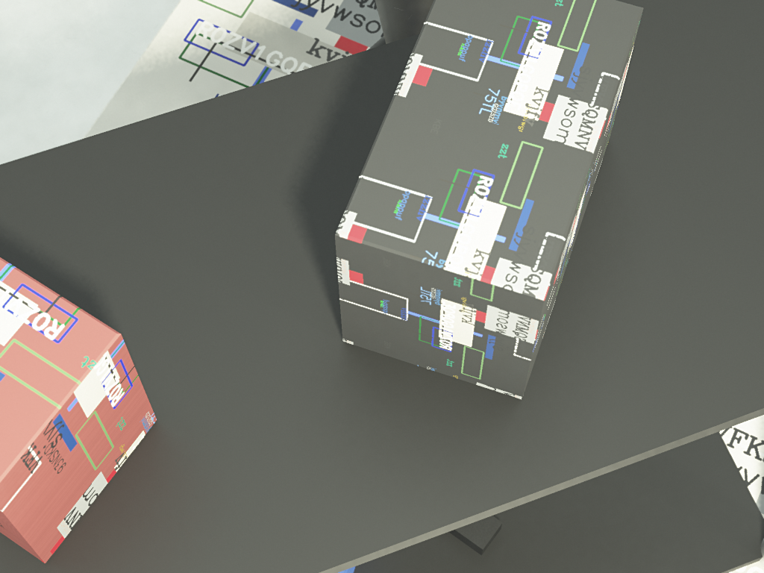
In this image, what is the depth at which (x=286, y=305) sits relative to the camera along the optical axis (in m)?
0.506

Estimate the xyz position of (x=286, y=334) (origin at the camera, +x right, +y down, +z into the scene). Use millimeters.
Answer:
(-34, 17, 501)

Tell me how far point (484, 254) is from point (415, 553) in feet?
1.210

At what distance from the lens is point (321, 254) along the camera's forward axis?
516 mm

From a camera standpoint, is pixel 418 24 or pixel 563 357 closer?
pixel 563 357

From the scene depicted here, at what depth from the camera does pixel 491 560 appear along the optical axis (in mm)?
757

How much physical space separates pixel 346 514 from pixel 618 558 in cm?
32.5

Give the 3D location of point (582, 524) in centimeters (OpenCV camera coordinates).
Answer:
(10.9, 12.9, 76.5)

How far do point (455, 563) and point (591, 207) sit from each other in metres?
0.296

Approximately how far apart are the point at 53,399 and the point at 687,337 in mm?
224

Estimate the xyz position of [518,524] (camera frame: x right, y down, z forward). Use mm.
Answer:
(75, 130, 765)

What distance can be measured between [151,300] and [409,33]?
0.225 meters

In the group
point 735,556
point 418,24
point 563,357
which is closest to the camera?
point 563,357

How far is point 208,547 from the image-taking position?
1.532 ft

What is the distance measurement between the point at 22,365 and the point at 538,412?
17.7 centimetres

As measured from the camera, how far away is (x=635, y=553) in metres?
0.758

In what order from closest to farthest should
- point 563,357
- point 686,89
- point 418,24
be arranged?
point 563,357 → point 686,89 → point 418,24

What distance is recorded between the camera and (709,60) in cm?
55.3

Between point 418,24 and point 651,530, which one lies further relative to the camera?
point 651,530

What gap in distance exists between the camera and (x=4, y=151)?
1919 mm

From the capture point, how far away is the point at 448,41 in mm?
459

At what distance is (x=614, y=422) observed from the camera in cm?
48.6
